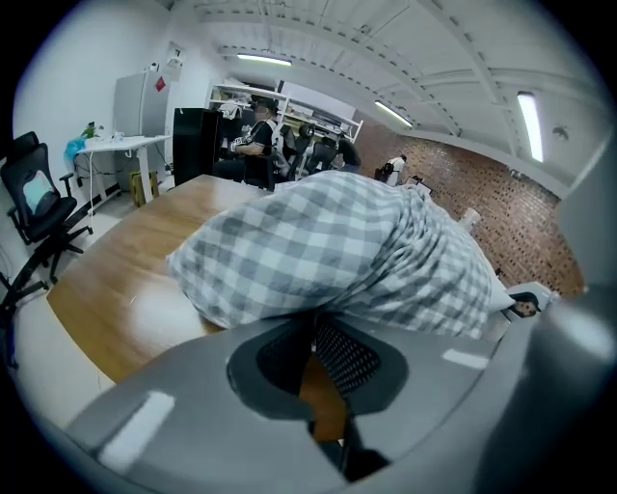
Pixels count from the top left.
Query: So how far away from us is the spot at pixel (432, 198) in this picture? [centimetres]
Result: approximately 257.5 cm
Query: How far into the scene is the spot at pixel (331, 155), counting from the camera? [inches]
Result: approximately 99.3 in
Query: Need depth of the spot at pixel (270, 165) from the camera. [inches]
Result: approximately 51.3 in
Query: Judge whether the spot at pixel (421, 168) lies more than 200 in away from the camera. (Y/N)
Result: N
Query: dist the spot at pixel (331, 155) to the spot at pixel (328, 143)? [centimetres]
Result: approximately 24.1 cm
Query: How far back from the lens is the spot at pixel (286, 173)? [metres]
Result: approximately 1.418 m
